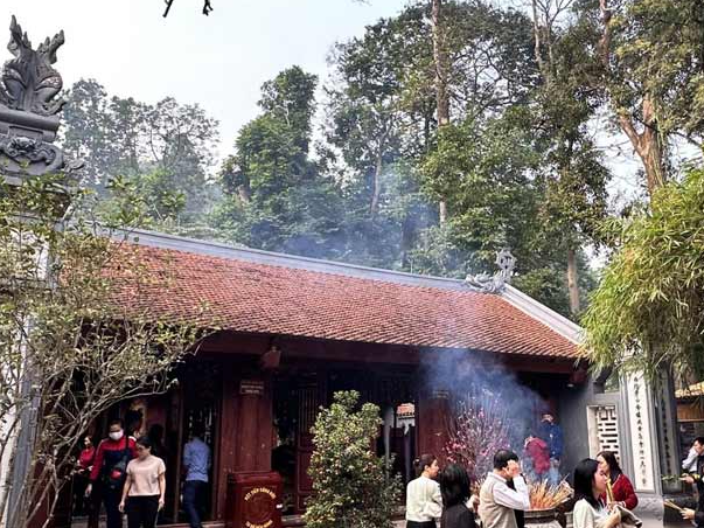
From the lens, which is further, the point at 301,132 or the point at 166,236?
the point at 301,132

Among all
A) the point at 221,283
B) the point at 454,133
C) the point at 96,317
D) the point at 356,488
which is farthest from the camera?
the point at 454,133

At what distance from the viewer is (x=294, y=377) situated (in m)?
9.86

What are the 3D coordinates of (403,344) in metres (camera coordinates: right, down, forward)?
(0.72, 1.11, 9.06)

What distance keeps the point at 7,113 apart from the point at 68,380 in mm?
3718

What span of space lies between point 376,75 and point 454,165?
1032 centimetres

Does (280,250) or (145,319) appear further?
(280,250)

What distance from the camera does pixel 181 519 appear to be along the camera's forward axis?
335 inches

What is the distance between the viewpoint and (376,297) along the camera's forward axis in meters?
11.3

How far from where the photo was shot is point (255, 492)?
7643 millimetres

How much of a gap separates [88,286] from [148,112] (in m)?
35.6

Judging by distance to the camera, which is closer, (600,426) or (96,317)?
(96,317)

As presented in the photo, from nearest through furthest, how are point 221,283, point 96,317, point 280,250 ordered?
point 96,317 < point 221,283 < point 280,250

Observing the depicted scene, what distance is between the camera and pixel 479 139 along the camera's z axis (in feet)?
60.1

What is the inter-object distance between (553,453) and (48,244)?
338 inches

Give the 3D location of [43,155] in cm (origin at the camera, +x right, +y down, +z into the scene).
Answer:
(-298, -105, 671)

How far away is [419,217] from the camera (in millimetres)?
23531

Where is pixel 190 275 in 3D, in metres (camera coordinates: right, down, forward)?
(-2.27, 0.16, 9.56)

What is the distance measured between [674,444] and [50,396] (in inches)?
333

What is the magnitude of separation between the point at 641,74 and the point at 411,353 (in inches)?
321

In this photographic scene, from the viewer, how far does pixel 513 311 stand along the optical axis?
1259 cm

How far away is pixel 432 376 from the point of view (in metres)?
10.5

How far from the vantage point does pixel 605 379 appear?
1076cm
